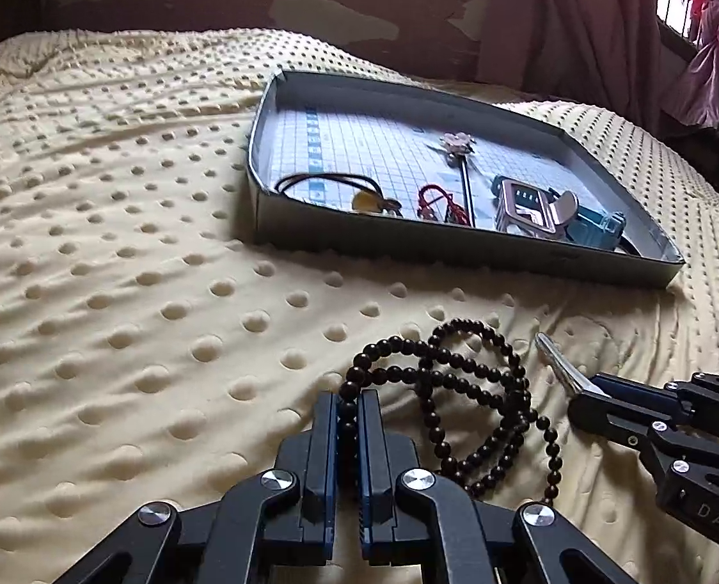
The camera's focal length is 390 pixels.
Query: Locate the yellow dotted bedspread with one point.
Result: (50, 254)
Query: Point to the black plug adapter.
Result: Black plug adapter not visible.
